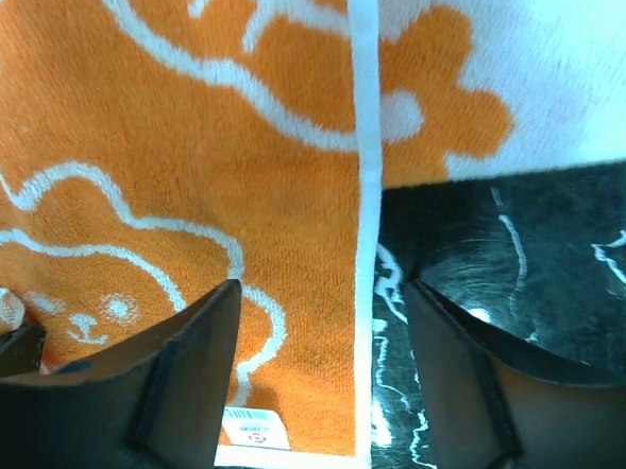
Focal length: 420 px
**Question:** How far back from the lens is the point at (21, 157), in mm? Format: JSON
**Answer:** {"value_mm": 144}

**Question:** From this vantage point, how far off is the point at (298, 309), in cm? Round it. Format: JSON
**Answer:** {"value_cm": 16}

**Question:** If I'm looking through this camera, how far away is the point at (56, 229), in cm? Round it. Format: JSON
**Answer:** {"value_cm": 16}

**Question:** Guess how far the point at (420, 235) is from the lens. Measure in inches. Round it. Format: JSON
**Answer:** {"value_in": 5}

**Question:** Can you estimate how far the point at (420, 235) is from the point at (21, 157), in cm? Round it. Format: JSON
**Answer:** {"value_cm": 14}

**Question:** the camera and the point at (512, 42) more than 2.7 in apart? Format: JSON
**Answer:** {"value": true}

